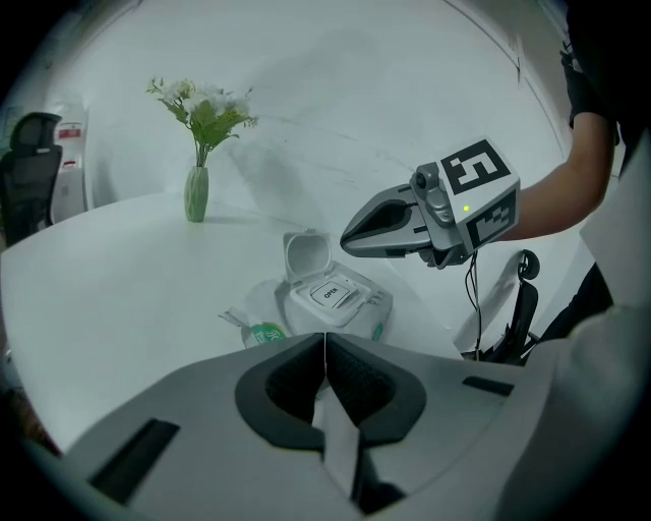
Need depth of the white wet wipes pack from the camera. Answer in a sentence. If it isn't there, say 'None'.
The estimated depth of the white wet wipes pack from the camera is 0.162 m.
